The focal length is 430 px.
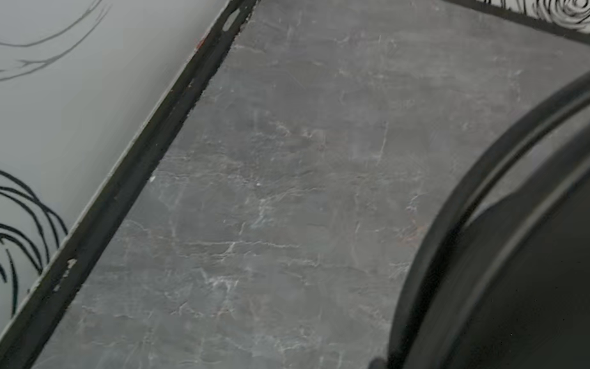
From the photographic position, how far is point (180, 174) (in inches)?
17.93

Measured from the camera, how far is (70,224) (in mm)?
500

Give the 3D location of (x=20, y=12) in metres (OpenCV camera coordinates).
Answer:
(-0.198, -0.124, 0.373)

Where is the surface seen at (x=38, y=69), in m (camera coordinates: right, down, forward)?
(-0.199, -0.091, 0.404)

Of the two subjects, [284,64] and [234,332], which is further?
[284,64]

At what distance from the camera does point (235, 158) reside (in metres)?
0.455

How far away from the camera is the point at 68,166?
0.470 meters

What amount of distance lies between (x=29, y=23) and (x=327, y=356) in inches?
13.35

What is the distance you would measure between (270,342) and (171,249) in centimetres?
11.9

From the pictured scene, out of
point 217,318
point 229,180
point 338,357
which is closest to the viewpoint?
point 338,357

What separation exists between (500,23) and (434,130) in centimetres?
17.8

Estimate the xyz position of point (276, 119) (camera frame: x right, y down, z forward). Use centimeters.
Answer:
(-1.5, -6.5, 46.6)

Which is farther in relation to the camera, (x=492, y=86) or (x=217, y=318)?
(x=492, y=86)

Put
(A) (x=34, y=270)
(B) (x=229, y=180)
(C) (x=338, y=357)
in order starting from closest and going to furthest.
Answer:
1. (C) (x=338, y=357)
2. (B) (x=229, y=180)
3. (A) (x=34, y=270)

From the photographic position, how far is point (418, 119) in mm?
444

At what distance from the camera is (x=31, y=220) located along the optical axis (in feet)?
1.496

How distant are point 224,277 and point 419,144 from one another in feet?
0.717

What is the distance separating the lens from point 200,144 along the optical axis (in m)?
0.466

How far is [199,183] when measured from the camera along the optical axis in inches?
17.71

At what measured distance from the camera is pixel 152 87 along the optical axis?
530mm

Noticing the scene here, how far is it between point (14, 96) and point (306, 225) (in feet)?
0.816

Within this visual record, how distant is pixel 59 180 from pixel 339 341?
29.5 centimetres

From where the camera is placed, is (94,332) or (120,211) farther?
(120,211)
